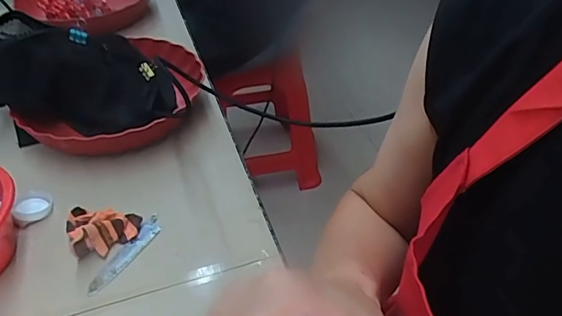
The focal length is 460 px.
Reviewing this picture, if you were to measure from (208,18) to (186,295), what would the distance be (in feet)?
2.626

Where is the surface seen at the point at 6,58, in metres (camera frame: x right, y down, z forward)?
(-0.332, -0.120, 0.561)

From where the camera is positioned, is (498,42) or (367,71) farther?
(367,71)

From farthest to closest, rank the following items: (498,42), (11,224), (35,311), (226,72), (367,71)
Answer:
(367,71) > (226,72) > (11,224) > (35,311) > (498,42)

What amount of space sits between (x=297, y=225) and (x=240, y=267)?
109.0cm

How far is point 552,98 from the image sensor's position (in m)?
0.197

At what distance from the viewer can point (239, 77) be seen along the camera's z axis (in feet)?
4.032

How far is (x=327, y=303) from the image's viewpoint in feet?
0.609

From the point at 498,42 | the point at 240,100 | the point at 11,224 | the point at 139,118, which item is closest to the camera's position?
the point at 498,42

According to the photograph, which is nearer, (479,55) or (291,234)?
(479,55)

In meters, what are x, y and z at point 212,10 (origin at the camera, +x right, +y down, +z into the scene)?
(-0.158, -0.342, 1.078)

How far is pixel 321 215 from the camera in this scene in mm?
1580

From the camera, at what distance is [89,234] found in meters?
0.455

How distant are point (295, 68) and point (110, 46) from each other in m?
0.798

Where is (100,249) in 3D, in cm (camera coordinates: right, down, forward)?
(-18.1, 9.2, 46.7)

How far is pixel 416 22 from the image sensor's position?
1.508m

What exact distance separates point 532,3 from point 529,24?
0.039 ft

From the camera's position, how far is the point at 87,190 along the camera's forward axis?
1.804 feet

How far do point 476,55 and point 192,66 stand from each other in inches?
19.44

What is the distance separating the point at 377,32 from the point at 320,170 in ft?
1.512

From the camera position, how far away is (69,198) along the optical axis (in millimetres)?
539

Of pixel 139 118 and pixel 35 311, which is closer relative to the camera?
pixel 35 311

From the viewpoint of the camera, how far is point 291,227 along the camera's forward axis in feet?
5.022
